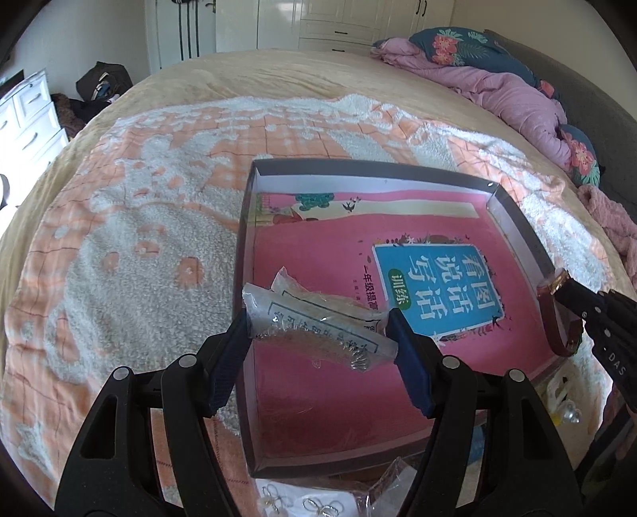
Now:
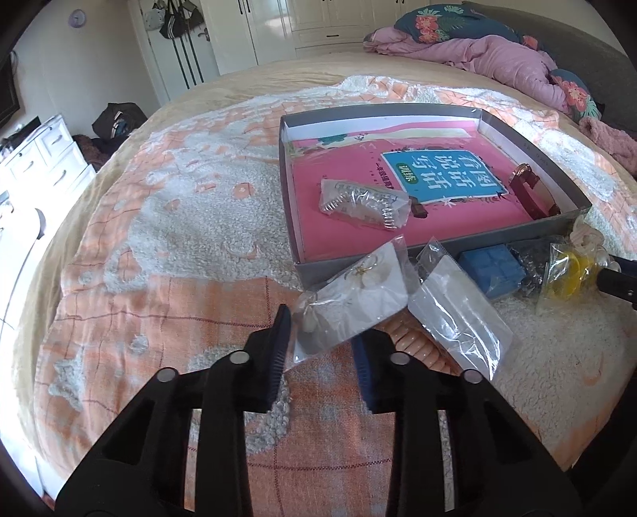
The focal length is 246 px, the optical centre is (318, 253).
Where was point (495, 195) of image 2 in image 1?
[489, 322]
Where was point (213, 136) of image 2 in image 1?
[172, 152]
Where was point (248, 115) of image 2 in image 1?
[221, 124]
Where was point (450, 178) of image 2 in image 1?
[448, 299]
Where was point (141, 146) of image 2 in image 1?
[101, 138]
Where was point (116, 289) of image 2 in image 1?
[57, 370]
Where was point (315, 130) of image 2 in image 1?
[294, 183]
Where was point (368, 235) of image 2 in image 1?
[335, 390]
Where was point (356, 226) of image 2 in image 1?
[322, 375]
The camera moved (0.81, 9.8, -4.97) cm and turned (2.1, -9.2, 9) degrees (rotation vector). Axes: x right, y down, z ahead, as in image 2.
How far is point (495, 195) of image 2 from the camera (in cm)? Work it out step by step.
In image 1: (489, 322)
Lens distortion: too large to triangulate
Depth by eye ~ 19.2 cm
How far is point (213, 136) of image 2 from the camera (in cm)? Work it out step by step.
In image 1: (172, 152)
Lens distortion: too large to triangulate
Depth by eye ~ 35.1 cm
